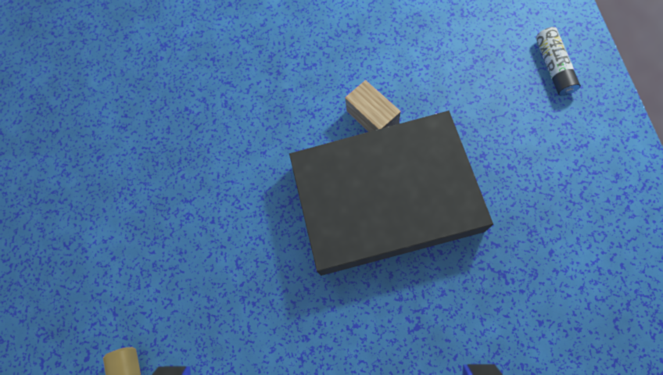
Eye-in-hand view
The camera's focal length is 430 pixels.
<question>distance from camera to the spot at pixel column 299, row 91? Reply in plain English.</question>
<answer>The range from the camera to the spot at pixel column 299, row 91 is 46.9 cm.</answer>
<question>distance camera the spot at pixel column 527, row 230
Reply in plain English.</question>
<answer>From the viewpoint of this photo, the spot at pixel column 527, row 230 is 39.8 cm away.</answer>
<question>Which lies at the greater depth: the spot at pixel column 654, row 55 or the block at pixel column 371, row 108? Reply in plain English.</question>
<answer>Looking at the spot at pixel column 654, row 55 and the block at pixel column 371, row 108, the one further back is the spot at pixel column 654, row 55.</answer>
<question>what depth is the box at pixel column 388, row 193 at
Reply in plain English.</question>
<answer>The box at pixel column 388, row 193 has a depth from the camera of 38.8 cm.</answer>
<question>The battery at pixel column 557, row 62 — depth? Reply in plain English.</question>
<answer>The range from the camera to the battery at pixel column 557, row 62 is 42.8 cm.</answer>
